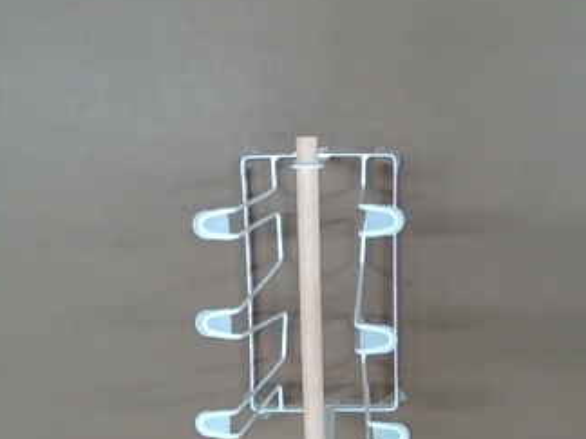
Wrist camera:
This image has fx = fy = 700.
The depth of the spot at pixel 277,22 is sixty centimetres.
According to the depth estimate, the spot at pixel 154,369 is sixty-five centimetres from the camera.
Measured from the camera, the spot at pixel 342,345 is sixty-three centimetres away.
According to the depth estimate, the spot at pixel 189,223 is sixty-three centimetres from the camera.
